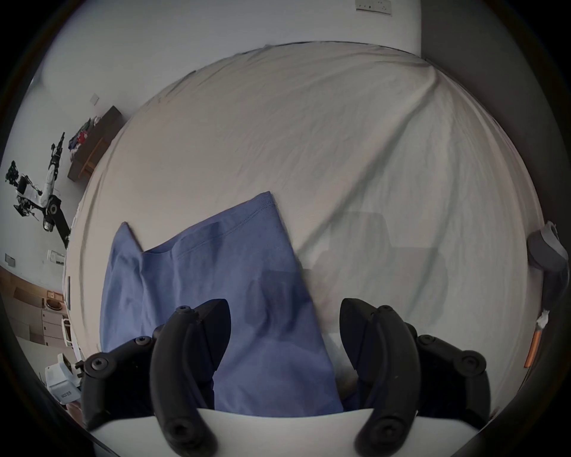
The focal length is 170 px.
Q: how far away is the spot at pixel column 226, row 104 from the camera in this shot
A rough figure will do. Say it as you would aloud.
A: twenty-eight centimetres
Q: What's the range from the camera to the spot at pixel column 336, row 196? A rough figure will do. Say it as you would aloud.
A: fifteen centimetres
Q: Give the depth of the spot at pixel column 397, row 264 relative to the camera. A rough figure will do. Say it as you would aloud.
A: twelve centimetres
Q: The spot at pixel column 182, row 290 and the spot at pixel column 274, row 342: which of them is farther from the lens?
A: the spot at pixel column 182, row 290
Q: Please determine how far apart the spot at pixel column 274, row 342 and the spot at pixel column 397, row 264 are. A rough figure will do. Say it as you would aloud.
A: twelve centimetres
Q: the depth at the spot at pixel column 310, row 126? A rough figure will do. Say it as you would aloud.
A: twenty centimetres
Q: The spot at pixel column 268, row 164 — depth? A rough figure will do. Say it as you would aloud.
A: nineteen centimetres
